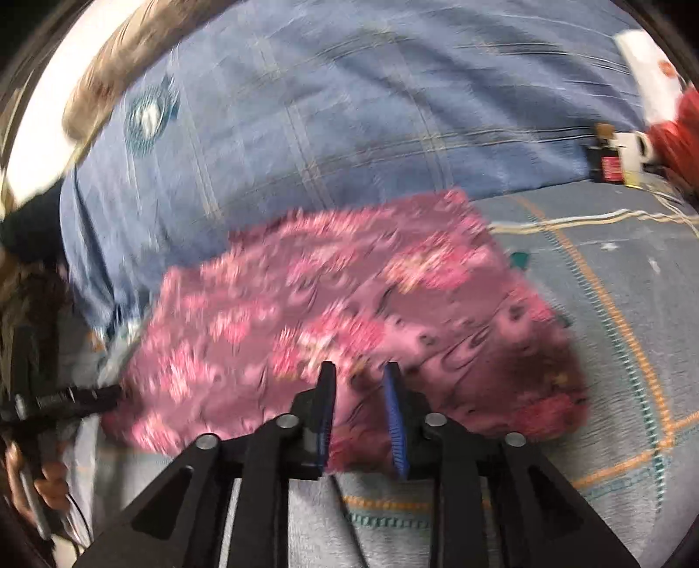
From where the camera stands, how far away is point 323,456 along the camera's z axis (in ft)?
0.22

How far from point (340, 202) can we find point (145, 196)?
33.3cm

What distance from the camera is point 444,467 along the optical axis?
56 mm

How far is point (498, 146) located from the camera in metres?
0.25

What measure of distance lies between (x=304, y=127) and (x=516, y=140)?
10.34 inches

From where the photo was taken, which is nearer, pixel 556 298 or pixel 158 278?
pixel 556 298

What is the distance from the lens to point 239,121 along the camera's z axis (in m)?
0.28

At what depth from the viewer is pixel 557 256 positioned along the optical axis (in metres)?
0.17

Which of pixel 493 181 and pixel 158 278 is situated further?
pixel 158 278

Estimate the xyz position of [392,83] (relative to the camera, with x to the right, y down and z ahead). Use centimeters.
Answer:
(4.6, -24.8, 23.7)

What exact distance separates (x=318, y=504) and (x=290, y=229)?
281 mm

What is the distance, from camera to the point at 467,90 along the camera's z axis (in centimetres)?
22.5

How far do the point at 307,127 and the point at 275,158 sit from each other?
5.6 cm

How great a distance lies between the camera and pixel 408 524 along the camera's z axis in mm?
83

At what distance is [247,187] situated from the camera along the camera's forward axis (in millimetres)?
315

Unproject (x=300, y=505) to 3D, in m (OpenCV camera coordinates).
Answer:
(-0.026, 0.104, 0.102)

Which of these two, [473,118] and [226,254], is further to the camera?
[226,254]

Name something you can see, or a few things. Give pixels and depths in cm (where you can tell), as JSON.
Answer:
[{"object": "grey patterned bed sheet", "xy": [612, 350]}, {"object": "blue checked quilt", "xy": [328, 109], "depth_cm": 26.3}]
